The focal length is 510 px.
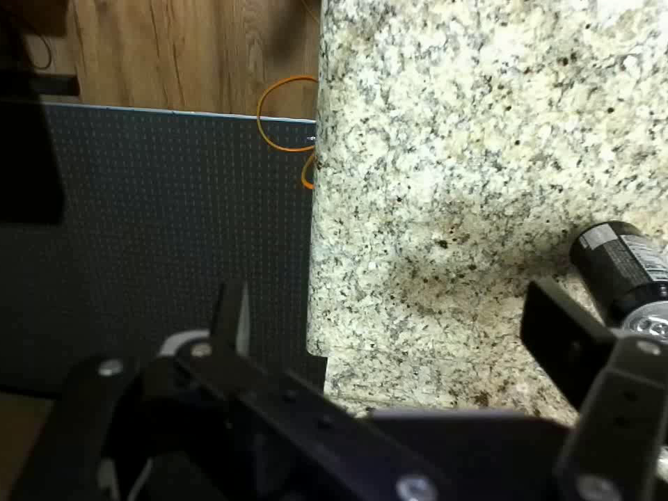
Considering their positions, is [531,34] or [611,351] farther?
[531,34]

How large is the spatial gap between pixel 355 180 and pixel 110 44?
1.00 meters

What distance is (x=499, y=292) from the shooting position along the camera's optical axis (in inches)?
21.62

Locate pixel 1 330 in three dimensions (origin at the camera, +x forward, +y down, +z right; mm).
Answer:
(1768, 291, -1209)

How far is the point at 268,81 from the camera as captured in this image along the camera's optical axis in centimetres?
122.4

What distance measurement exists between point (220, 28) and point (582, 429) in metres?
1.24

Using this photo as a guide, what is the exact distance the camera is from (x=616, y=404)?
9.5 cm

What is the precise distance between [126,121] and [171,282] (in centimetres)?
52.3

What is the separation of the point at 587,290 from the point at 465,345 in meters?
0.16

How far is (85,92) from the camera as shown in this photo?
4.190ft

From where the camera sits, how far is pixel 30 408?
6.159 feet

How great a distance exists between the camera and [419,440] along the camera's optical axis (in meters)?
0.09

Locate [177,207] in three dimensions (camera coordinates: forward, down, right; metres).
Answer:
(1.442, -0.126, -0.452)

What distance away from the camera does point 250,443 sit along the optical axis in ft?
0.30

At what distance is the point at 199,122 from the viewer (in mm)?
1299

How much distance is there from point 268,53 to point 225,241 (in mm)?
552

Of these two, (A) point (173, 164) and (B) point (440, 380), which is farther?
(A) point (173, 164)

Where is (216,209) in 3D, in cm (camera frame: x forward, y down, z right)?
(143.4, -11.8, -33.6)

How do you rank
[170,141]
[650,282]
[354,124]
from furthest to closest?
[170,141] > [354,124] > [650,282]

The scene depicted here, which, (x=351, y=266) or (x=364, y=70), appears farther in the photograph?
(x=351, y=266)

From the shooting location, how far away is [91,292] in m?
1.64

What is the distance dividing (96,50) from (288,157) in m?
0.54

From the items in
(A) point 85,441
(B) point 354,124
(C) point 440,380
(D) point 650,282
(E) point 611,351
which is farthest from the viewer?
(C) point 440,380
